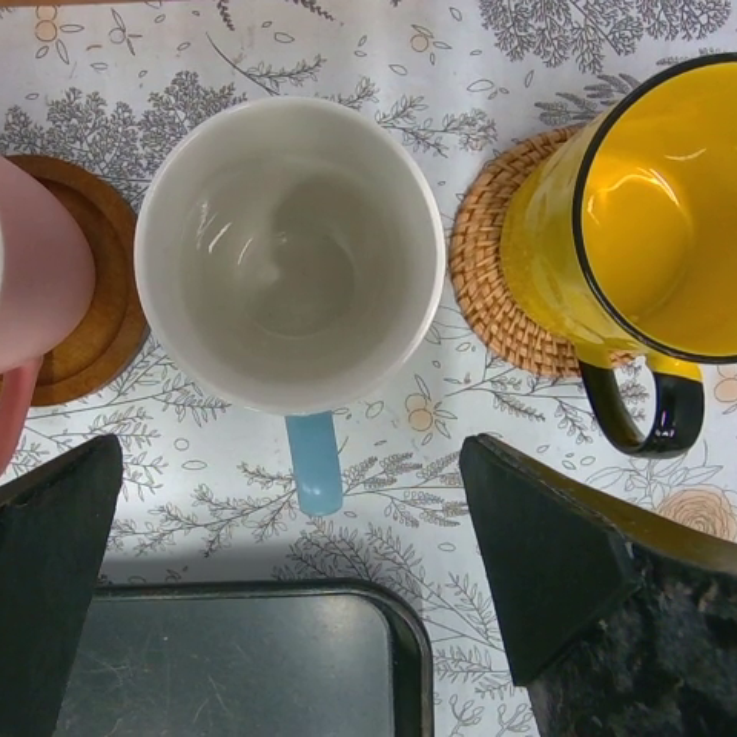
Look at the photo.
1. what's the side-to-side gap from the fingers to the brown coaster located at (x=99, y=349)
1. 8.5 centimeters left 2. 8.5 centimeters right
1. 8.5 centimeters left
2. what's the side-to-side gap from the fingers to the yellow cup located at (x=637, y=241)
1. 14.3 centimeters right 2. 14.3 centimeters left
1. 14.3 centimeters right
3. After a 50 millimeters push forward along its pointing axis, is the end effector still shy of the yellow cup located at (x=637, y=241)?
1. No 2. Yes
2. Yes
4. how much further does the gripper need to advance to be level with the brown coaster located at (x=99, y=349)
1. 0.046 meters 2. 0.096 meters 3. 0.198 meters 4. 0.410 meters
2. 0.096 meters
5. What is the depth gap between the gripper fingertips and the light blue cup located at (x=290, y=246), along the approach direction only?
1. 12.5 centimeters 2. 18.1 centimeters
1. 12.5 centimeters
